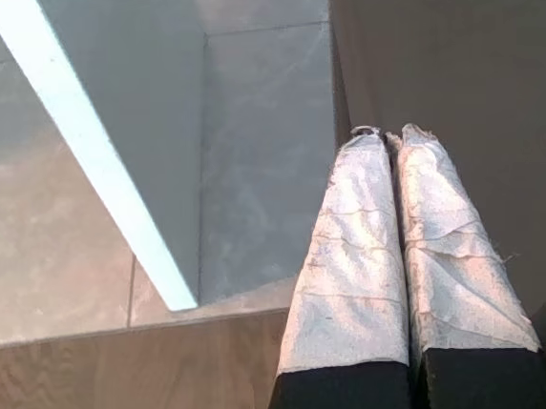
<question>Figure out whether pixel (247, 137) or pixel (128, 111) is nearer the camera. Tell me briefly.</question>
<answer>pixel (128, 111)</answer>
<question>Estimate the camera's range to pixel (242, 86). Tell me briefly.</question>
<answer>About 116.8 cm.</answer>
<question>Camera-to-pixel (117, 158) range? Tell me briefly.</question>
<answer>62.5 cm.</answer>
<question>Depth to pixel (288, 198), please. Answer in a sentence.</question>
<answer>The depth is 100.5 cm.</answer>
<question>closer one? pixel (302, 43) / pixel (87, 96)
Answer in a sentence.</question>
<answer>Pixel (87, 96) is closer.</answer>
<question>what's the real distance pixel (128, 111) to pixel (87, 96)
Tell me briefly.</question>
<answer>~12.1 cm</answer>
